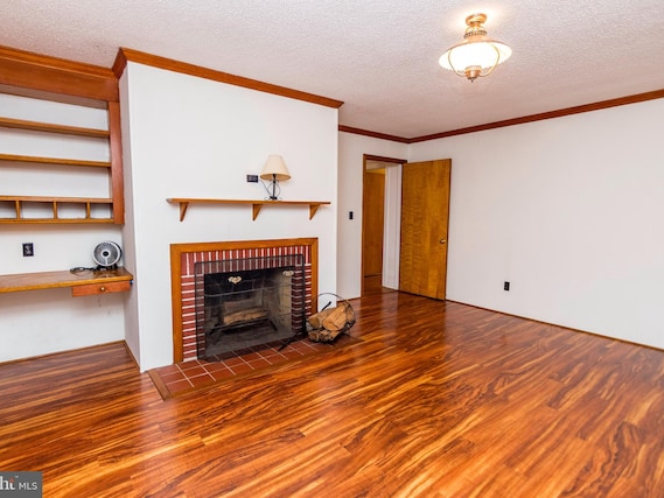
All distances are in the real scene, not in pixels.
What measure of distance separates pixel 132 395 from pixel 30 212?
5.78ft

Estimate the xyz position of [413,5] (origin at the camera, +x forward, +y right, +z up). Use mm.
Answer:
(2011, 459, 1367)

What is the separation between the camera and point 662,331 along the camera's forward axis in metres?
3.42

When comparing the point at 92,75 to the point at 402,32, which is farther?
the point at 92,75

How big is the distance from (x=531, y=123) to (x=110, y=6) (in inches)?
166

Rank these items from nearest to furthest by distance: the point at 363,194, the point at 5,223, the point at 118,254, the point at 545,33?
the point at 545,33 → the point at 5,223 → the point at 118,254 → the point at 363,194

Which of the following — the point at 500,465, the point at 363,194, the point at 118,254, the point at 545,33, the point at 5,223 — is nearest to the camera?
the point at 500,465

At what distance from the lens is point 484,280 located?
15.8 feet

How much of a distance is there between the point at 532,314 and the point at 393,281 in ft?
7.04

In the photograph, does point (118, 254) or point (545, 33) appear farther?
point (118, 254)

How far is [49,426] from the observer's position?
2.17m

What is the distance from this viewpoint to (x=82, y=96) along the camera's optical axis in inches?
113

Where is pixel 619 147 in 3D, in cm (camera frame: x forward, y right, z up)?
(360, 290, 102)

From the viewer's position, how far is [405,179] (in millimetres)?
5595

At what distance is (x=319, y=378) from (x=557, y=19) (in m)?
2.85

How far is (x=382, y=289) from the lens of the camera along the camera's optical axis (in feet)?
19.4

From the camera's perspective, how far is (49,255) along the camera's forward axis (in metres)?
3.08

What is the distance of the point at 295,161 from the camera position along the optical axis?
11.7 feet

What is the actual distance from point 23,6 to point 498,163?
463 centimetres

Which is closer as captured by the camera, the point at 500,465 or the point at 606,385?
the point at 500,465

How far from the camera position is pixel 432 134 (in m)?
5.29

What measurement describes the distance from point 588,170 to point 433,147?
2088 millimetres

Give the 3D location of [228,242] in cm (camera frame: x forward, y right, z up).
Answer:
(321, -92, 6)
